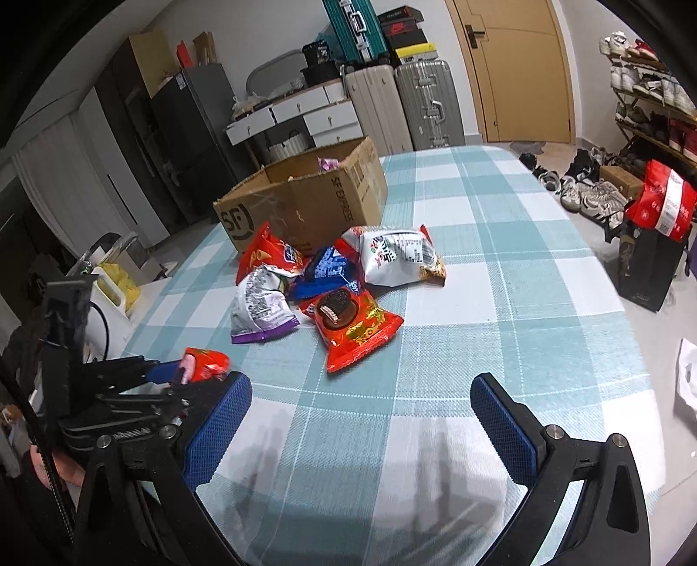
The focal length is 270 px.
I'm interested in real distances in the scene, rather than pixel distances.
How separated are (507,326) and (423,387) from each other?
7.9cm

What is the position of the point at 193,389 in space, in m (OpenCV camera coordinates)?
(-0.124, 0.065, 0.163)

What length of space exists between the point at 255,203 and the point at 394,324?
0.21 meters

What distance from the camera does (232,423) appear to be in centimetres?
8.8

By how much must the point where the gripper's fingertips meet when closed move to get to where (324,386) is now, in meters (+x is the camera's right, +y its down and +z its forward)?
(-0.028, 0.027, 0.064)

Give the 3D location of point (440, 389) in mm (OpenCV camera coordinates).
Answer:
(53, 58, 166)

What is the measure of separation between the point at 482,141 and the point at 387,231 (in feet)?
7.19

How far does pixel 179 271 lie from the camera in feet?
1.51

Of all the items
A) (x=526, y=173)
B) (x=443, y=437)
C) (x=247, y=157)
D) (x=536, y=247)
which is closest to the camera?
(x=443, y=437)

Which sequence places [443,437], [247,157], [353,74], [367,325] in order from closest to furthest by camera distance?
[443,437], [367,325], [353,74], [247,157]

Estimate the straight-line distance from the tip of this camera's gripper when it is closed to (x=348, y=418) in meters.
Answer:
0.06

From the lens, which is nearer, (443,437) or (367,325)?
(443,437)

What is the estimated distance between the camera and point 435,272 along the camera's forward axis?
0.22 m

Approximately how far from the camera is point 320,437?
0.16m

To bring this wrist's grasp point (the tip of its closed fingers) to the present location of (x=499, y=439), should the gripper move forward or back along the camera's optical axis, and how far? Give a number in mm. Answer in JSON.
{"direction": "back", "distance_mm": 52}

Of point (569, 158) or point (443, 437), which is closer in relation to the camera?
point (443, 437)

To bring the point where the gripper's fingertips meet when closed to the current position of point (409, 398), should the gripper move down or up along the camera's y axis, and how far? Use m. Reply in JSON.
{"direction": "down", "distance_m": 0.028}

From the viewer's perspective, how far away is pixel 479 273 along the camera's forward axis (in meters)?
0.23

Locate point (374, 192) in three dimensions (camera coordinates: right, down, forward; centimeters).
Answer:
(1.8, -13.6, 31.5)

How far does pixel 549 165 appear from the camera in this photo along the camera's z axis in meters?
1.24

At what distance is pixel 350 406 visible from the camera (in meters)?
0.18

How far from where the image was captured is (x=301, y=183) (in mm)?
246

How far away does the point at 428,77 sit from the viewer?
1.12 metres

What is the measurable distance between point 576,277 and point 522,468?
0.21m

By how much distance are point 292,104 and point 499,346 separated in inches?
73.87

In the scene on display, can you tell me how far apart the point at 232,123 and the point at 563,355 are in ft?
7.03
